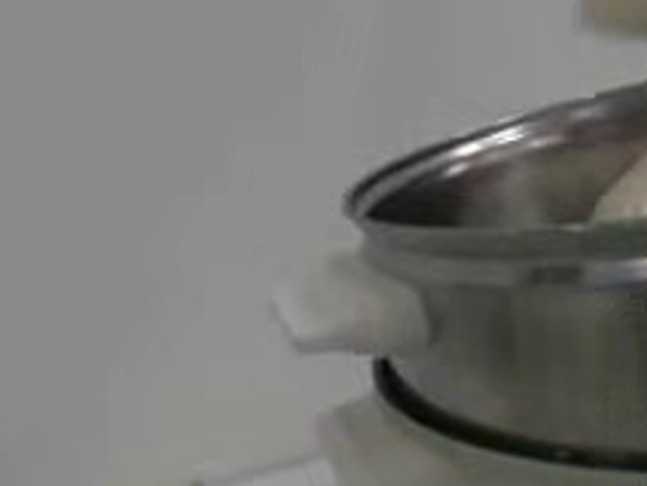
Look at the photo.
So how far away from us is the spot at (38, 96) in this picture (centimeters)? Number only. 62.1
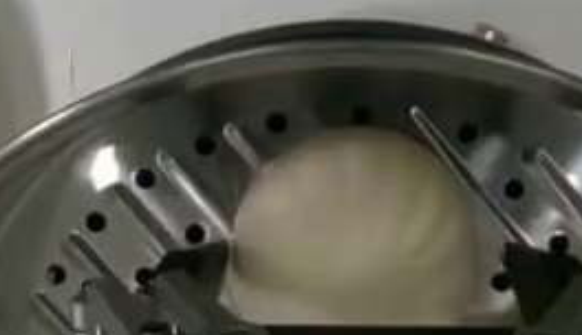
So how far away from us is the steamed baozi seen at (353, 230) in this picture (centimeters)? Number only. 22.8
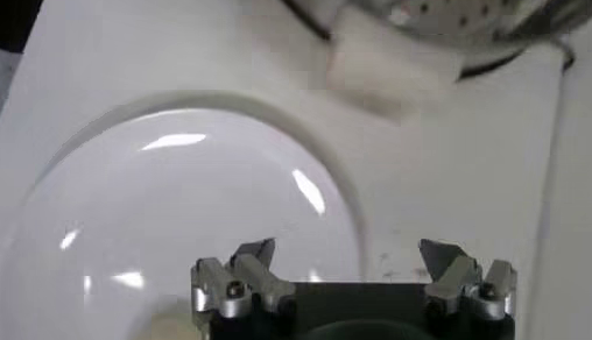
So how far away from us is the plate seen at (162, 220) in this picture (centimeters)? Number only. 38.1
